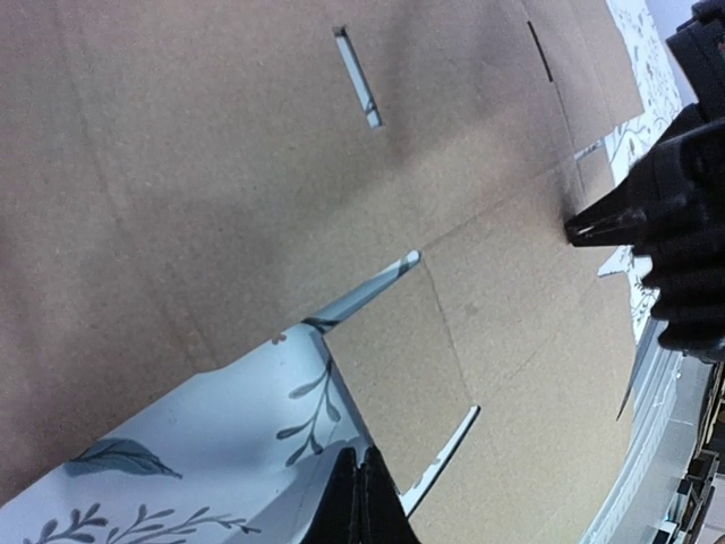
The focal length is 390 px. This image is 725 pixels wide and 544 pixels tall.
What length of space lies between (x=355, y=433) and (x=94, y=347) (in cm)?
6.8

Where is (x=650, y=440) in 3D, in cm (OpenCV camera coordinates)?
(26.5, 15.8, 25.8)

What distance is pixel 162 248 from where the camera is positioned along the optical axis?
73 mm

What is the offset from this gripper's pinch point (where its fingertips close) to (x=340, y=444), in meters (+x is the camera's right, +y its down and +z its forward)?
(-0.005, -0.005, 0.003)

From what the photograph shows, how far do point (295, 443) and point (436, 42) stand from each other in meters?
0.128

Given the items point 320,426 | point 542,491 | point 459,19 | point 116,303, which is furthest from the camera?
point 542,491

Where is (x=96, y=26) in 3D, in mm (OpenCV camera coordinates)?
(-58, -53, 61)

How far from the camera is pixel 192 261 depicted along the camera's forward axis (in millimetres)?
76

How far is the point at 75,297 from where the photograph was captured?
0.063 meters

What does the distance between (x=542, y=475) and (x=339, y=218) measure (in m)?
0.157

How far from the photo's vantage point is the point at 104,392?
66mm

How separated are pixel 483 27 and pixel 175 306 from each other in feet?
0.467

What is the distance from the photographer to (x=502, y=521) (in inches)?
5.47

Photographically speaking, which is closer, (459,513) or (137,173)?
(137,173)

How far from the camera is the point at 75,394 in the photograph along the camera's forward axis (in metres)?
0.062

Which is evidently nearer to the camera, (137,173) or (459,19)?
(137,173)

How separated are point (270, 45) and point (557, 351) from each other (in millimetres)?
159

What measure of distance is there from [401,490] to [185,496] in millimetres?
66

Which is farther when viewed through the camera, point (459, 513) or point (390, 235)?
point (459, 513)

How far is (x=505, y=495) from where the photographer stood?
0.453 ft

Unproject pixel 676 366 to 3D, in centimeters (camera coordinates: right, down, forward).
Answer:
(32.0, 10.1, 29.0)

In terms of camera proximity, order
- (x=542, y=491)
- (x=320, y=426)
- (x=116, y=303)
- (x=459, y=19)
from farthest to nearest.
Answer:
(x=542, y=491) → (x=459, y=19) → (x=320, y=426) → (x=116, y=303)

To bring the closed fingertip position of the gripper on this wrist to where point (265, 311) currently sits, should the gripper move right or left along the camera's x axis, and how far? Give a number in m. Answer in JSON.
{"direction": "left", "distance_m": 0.021}

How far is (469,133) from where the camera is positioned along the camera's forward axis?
0.391 feet

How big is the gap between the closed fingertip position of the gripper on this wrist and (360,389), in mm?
21

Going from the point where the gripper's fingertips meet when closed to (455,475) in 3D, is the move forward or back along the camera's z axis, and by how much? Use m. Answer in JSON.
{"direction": "forward", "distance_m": 0.028}

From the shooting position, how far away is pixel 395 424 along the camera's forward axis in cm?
10.5
